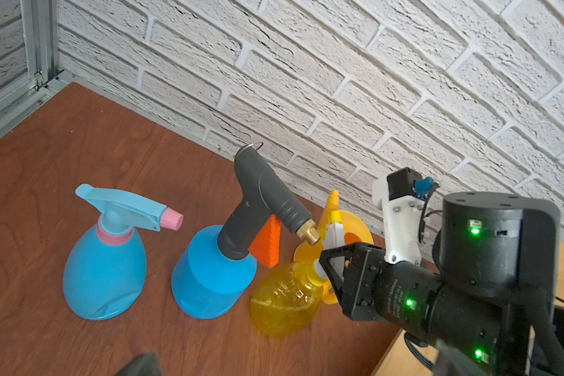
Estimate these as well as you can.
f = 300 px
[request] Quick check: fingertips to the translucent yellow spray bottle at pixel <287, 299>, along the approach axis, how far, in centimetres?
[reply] 26 cm in the pointing direction.
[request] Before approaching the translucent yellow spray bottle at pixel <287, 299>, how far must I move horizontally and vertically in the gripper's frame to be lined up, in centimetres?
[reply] You'd move 2 cm to the left and 24 cm down.
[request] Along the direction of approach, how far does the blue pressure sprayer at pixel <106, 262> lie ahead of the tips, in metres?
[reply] 0.17 m ahead.
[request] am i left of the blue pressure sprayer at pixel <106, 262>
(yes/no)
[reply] no
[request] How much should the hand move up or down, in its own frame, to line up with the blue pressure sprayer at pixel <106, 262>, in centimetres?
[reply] In the gripper's frame, the vertical correction needed to align with the blue pressure sprayer at pixel <106, 262> is 10 cm down.
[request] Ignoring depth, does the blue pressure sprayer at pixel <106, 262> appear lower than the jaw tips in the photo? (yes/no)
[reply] No.
